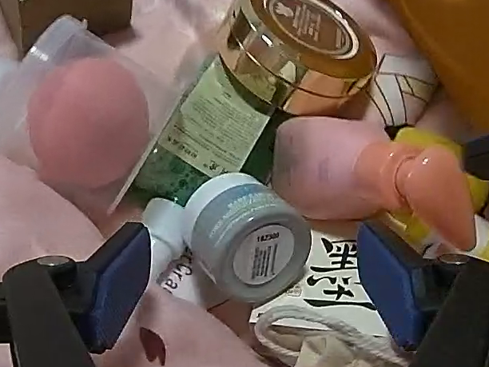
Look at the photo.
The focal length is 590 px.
The pink ball at (88, 116) is roughly 4.9 cm across.
From the viewpoint of this photo, the pink ball at (88, 116) is 22.1 cm away.
